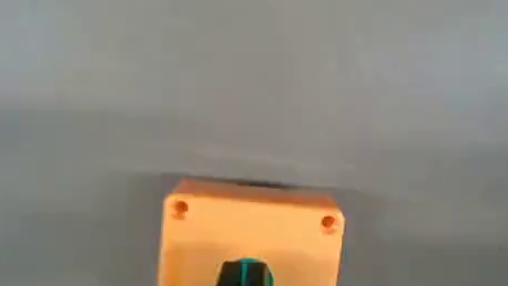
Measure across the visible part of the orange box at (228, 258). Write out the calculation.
Actual size: about 7.2 cm
Edges: (160, 253), (337, 267)
Size in the image = sqrt((337 - 160)^2 + (267 - 253)^2) = 178 px
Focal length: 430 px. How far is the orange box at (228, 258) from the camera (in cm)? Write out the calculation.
Depth = focal length * actual size / size in the image = 430 * 7.2 / 178 = 17.4 cm
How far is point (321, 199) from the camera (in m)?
0.19
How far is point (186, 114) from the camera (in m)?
0.26
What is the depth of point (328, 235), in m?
0.17
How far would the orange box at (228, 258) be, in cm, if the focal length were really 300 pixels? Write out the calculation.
Depth = focal length * actual size / size in the image = 300 * 7.2 / 178 = 12.1 cm
